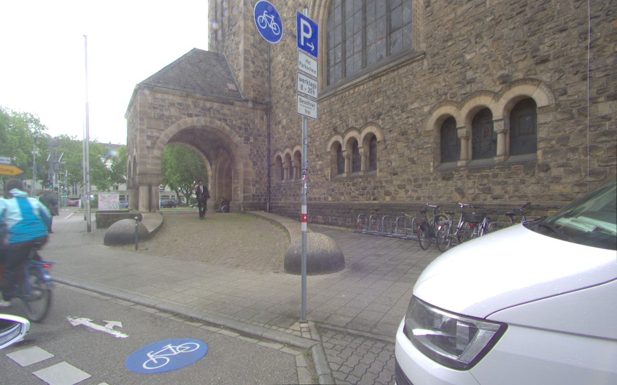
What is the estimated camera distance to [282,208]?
1790cm

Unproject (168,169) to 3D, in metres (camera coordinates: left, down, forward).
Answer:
(29.60, -5.79, 66.64)

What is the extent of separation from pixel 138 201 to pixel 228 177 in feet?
20.1

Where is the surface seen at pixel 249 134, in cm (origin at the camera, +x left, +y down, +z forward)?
(352, -363, 1863)

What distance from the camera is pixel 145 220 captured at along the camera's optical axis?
12.9 metres

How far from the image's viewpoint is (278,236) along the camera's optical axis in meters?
10.9

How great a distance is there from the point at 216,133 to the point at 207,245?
1099 centimetres

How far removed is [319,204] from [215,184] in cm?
1080

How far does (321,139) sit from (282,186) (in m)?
4.32

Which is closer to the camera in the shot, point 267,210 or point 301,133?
point 301,133

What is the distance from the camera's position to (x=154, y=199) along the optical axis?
1587 cm

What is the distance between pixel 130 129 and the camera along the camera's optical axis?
64.3 feet

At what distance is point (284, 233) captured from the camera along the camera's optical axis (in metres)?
11.3

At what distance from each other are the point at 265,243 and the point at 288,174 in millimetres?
8939

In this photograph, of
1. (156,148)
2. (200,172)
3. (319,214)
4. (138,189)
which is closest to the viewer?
(319,214)

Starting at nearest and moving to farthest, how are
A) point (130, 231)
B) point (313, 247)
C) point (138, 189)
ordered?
point (313, 247) < point (130, 231) < point (138, 189)

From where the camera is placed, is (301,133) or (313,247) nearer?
(313,247)

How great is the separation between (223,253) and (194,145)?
1632 cm

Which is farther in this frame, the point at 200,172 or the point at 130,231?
the point at 200,172

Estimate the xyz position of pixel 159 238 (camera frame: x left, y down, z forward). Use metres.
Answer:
(5.00, 1.31, 10.59)

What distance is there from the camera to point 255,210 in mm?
18766

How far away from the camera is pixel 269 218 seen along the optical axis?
1477 cm

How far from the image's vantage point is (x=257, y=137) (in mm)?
18968
